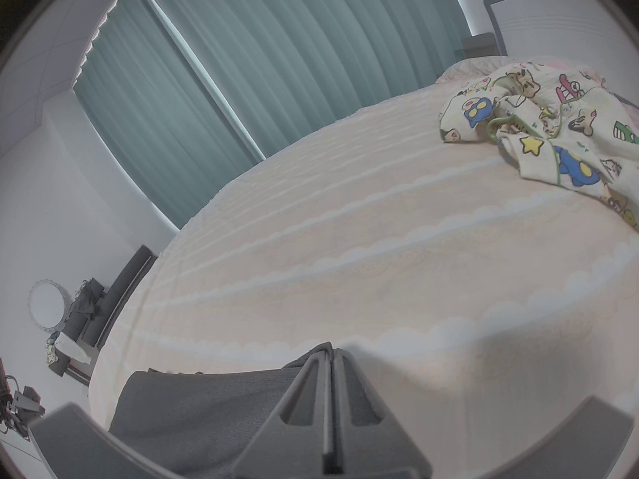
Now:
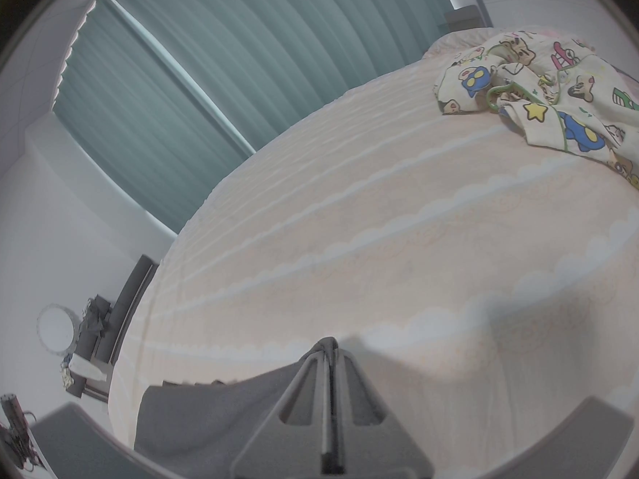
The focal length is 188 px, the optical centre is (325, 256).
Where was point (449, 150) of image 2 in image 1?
[443, 179]
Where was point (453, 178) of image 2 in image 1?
[441, 207]
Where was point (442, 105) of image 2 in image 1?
[443, 133]
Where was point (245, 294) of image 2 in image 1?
[237, 296]
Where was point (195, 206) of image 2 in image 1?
[200, 204]
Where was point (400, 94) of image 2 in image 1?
[407, 118]
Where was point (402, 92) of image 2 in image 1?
[410, 116]
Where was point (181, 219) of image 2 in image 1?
[185, 214]
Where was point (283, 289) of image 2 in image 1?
[271, 295]
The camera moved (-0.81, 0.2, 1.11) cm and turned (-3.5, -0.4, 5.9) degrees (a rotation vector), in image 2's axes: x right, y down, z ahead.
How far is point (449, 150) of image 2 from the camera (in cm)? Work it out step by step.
Same point in image 1: (443, 179)
Lens distortion: too large to triangulate
Depth ≈ 14.8 cm
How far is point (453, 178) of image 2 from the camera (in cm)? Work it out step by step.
Same point in image 1: (441, 207)
Lens distortion: too large to triangulate
Depth ≈ 12.8 cm
